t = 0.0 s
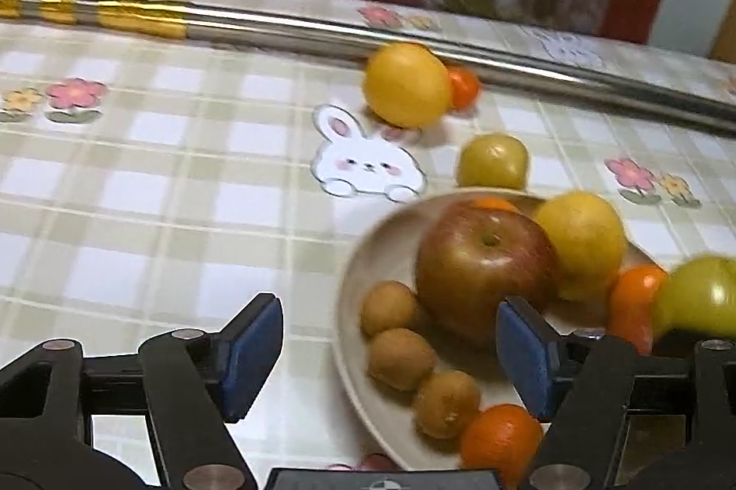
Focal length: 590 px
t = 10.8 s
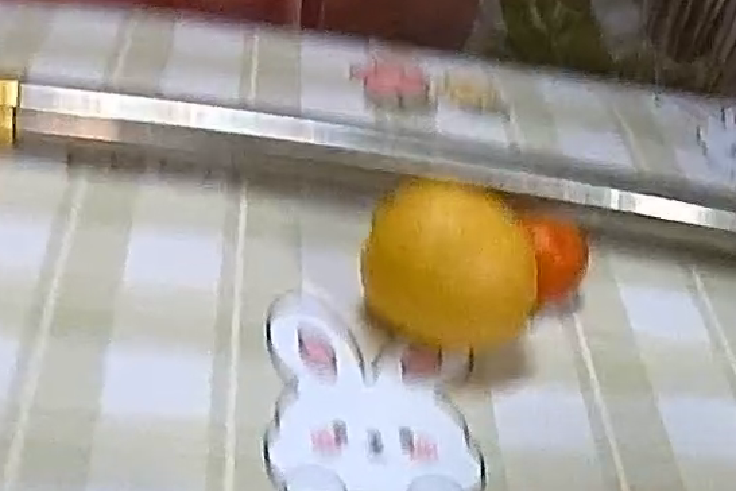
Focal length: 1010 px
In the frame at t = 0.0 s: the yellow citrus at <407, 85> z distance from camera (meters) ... 0.38
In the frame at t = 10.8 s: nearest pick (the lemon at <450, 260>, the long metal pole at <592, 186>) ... lemon
